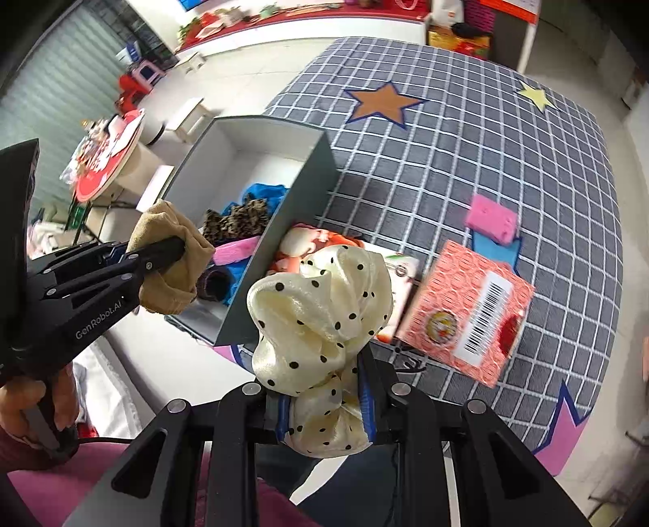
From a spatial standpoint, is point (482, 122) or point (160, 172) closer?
point (482, 122)

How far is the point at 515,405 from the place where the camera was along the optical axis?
22.4cm

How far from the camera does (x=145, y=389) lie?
1.011 meters

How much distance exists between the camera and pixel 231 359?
327 mm

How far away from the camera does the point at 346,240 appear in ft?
0.858

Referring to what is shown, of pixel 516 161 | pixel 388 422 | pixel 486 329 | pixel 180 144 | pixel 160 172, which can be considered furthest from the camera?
pixel 180 144

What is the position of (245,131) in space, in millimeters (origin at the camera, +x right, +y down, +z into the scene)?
(-129, -230, 332)

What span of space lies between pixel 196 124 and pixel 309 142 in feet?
5.193

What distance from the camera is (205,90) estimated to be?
1.470m

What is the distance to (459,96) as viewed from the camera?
332mm

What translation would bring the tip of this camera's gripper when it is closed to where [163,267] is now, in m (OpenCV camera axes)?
(-0.119, -0.043, 0.024)

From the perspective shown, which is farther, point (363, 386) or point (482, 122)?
point (482, 122)

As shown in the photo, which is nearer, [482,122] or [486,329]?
[486,329]

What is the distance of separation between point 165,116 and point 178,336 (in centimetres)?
198.2

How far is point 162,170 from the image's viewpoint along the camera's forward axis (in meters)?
1.018

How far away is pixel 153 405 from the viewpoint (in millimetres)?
984

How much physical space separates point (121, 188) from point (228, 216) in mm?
1899

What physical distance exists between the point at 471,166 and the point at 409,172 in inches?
4.01

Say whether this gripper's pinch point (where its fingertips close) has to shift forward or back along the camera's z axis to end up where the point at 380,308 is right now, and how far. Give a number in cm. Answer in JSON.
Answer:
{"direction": "back", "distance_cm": 2.5}

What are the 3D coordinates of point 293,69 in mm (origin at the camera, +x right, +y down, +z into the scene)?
(-223, -1398, 1242)

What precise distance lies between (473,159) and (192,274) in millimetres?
397

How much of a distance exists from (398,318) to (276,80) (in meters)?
1.725

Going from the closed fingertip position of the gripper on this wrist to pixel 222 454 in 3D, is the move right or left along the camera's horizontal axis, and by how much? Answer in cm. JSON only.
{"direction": "left", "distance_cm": 2.8}

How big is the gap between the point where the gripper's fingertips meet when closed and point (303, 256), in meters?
0.150

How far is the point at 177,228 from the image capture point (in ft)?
0.509

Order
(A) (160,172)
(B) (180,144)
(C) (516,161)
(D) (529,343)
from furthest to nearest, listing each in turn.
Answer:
(B) (180,144) > (A) (160,172) > (C) (516,161) > (D) (529,343)

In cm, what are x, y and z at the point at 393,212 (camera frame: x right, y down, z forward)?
(8.9, -8.7, 32.0)
